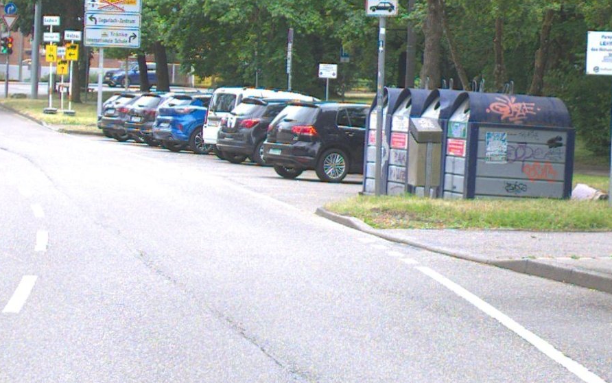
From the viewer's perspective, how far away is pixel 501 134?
31.1 metres

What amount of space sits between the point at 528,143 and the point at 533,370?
18130 millimetres

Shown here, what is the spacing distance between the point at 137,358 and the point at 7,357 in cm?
76

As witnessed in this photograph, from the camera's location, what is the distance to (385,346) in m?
14.4

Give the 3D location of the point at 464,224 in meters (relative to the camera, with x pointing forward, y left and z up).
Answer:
(26.42, -1.78, -0.36)

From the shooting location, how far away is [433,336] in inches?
591

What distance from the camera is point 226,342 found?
574 inches

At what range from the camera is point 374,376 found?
12.9m

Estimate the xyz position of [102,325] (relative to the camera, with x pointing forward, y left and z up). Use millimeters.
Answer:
(15548, 1344, -881)

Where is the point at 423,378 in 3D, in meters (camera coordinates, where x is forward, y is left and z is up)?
(12.77, -0.64, -1.01)

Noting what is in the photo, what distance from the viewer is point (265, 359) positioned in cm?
1383

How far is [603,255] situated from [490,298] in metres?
3.90

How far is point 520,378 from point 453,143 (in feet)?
56.8

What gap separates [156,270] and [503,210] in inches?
292

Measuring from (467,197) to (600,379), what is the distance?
19.1 m

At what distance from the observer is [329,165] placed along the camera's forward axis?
41768mm

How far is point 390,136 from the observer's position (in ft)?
115

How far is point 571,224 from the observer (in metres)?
26.2
